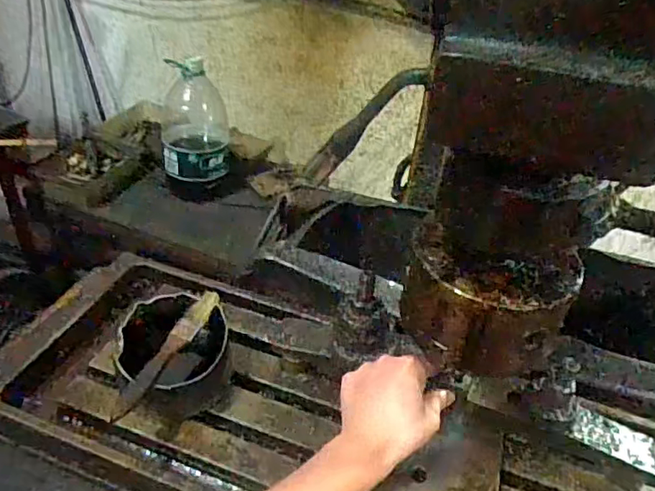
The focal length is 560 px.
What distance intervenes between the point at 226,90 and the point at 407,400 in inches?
63.25

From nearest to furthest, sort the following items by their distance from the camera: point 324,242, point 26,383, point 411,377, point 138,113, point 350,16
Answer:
1. point 411,377
2. point 26,383
3. point 324,242
4. point 350,16
5. point 138,113

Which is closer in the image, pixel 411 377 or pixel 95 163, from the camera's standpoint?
pixel 411 377

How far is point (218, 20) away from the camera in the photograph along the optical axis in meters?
1.763

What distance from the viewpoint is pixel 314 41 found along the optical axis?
164.6 centimetres

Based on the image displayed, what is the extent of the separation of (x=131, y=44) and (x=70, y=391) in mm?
1674

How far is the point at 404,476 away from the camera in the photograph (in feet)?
1.515

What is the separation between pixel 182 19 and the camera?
179.5cm

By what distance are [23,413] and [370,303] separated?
0.335 meters

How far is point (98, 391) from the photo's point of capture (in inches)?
21.91

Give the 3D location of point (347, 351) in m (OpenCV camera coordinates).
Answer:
(0.018, 0.096, 0.510)

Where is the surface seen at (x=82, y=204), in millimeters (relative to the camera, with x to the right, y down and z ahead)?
(-662, -109, 1517)

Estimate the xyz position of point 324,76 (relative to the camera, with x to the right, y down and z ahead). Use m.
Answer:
(-0.008, -0.508, 1.688)

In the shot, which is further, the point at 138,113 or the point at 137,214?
the point at 138,113

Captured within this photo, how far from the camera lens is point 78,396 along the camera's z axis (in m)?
0.540

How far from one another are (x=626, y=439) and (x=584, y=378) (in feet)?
0.284

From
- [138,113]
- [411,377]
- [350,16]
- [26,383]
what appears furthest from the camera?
[138,113]

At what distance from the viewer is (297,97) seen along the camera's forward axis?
1781mm

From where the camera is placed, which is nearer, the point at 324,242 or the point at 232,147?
the point at 324,242

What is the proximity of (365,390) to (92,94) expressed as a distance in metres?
1.962

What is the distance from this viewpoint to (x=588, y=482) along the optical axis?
1.594ft

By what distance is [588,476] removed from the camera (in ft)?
1.598

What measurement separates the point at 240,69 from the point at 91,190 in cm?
63.0
